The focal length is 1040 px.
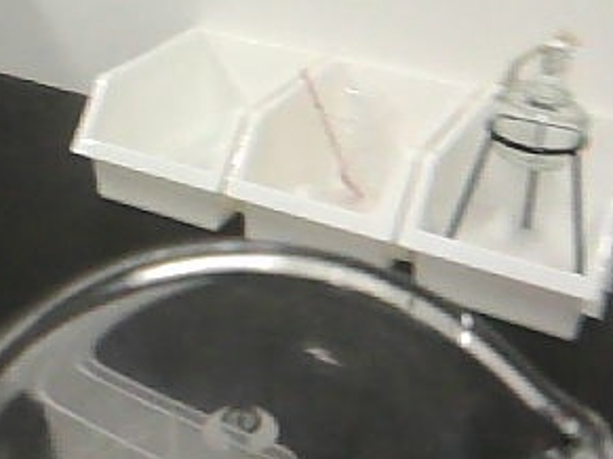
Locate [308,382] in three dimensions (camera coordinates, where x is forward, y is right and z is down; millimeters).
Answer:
(114, 0, 17)

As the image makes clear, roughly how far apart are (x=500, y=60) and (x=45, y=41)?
53.8cm

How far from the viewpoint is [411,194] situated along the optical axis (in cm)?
85.8

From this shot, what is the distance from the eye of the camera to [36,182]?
100.2 centimetres

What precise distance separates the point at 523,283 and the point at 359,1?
1.157 ft

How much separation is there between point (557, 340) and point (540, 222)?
176 millimetres

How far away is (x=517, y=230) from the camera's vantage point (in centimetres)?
97.8

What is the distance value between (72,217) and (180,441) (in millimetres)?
851

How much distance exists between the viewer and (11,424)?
105mm

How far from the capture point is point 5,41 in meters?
1.230

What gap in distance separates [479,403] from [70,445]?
4.4cm

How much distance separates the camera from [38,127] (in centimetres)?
111.9

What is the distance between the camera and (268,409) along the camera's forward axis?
0.376ft

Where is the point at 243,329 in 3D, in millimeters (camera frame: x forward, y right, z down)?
(113, -7, 11)

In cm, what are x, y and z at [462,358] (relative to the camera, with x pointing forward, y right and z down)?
(11.1, 1.6, 1.4)

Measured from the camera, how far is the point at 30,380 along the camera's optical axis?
0.354 ft

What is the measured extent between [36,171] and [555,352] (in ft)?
1.717

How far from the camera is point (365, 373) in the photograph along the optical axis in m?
0.113
